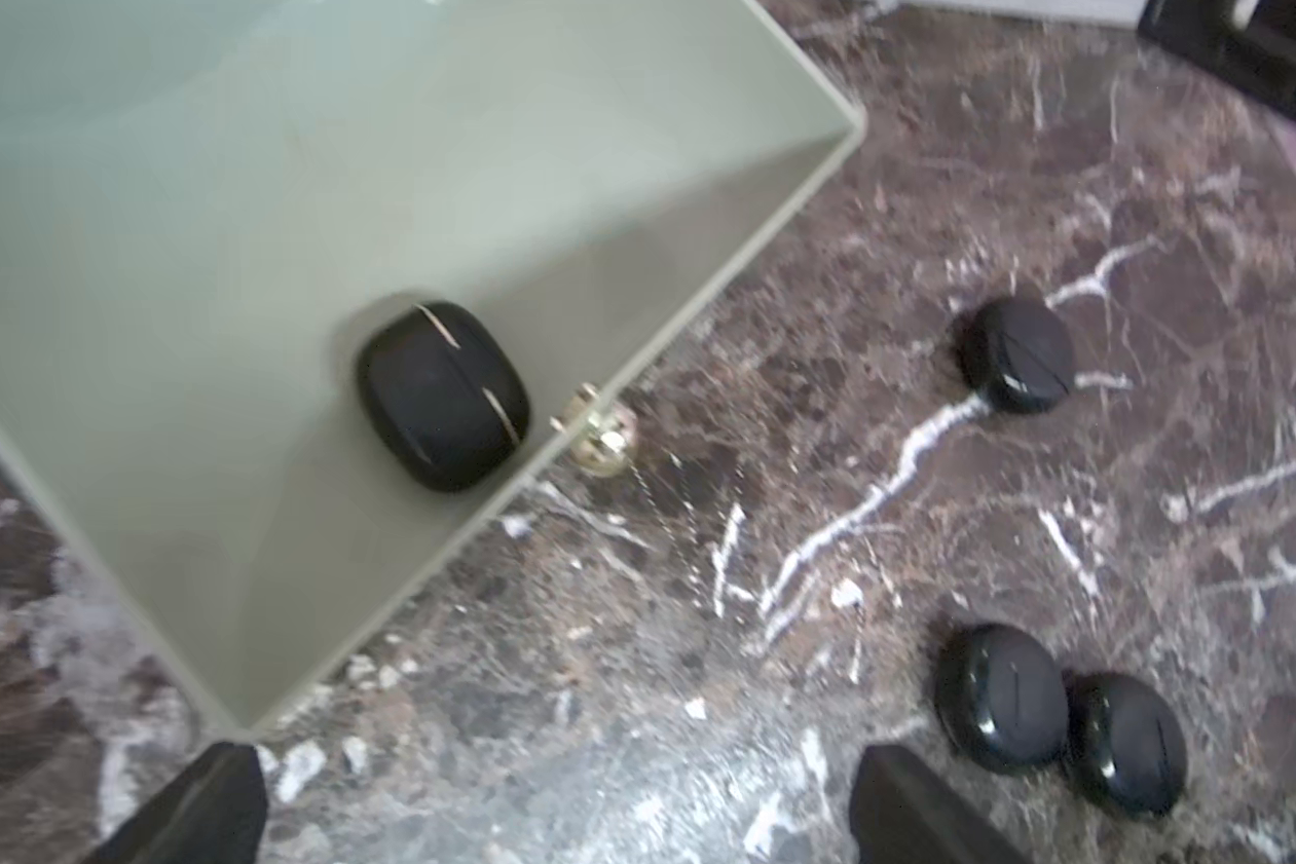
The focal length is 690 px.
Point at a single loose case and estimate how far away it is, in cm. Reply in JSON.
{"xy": [1015, 355], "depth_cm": 28.6}
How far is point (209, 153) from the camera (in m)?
0.221
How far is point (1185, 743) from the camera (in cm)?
26.3
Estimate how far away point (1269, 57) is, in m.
0.132
